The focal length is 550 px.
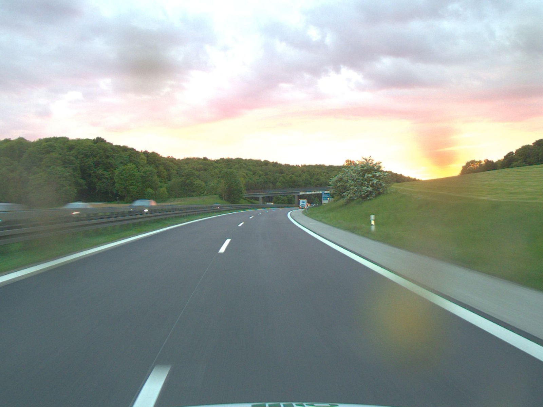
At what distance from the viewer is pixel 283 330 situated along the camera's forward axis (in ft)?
21.3

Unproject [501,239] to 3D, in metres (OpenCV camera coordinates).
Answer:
(6.76, 1.01, 16.22)

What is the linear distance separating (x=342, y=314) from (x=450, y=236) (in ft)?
38.0

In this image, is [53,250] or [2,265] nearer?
[2,265]

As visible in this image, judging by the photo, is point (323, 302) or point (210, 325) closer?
point (210, 325)

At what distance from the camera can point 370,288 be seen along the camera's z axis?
32.0 feet

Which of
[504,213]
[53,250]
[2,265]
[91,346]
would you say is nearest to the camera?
[91,346]

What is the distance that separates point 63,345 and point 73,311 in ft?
5.98

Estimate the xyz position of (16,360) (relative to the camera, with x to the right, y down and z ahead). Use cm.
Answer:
(-243, 143, 521)

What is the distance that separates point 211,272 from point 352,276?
2.94m

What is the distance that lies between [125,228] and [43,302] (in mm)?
18128

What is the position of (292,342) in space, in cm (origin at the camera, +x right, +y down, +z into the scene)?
(23, 144, 600)

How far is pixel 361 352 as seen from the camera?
18.5ft

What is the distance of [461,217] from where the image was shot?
23.6 meters

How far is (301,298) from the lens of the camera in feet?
28.2

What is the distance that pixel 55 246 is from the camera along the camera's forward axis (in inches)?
613

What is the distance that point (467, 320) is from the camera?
23.6ft

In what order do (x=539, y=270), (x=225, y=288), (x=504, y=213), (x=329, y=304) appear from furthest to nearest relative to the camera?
(x=504, y=213), (x=539, y=270), (x=225, y=288), (x=329, y=304)

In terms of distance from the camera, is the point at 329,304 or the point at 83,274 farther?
the point at 83,274

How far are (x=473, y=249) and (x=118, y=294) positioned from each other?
370 inches

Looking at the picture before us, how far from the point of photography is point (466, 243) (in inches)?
658

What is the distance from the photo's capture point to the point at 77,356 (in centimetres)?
536

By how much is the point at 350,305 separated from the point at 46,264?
7764 millimetres
